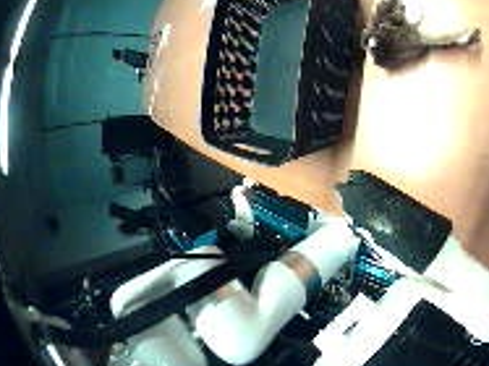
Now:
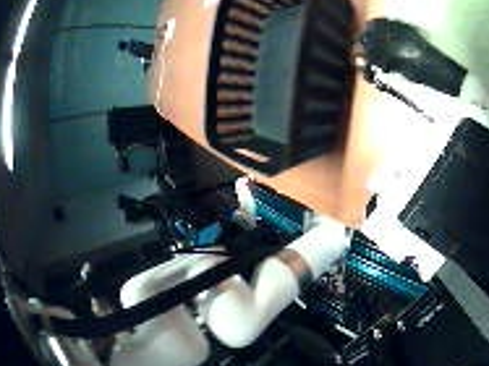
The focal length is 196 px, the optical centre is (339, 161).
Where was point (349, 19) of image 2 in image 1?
[354, 7]
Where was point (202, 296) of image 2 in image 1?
[200, 305]
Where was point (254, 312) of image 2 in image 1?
[257, 322]
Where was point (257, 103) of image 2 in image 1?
[256, 100]
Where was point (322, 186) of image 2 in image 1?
[328, 184]
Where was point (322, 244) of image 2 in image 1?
[329, 246]
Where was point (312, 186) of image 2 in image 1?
[317, 184]
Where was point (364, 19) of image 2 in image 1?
[369, 9]
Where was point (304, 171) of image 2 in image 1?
[309, 166]
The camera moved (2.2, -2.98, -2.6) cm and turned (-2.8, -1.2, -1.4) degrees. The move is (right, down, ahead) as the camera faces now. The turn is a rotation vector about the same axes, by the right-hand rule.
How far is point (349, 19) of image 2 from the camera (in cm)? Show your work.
Same point in image 1: (354, 7)
Lens distortion: too large to triangulate
Estimated depth ≈ 30.7 cm
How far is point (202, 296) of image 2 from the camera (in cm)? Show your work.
Same point in image 1: (200, 305)
Lens distortion: too large to triangulate
Estimated depth ≈ 23.8 cm
